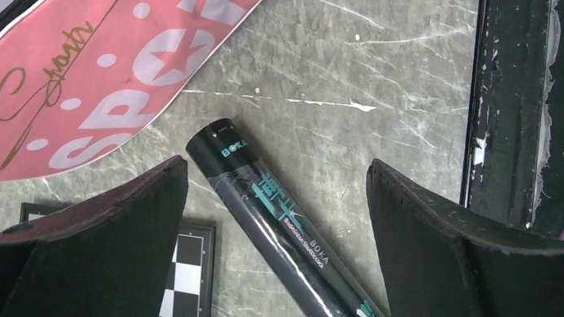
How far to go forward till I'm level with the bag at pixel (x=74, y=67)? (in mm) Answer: 170 mm
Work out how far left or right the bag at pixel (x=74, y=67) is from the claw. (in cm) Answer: 20 cm left
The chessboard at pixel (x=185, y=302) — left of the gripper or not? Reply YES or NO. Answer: YES
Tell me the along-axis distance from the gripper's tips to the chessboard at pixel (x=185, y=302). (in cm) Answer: 2 cm
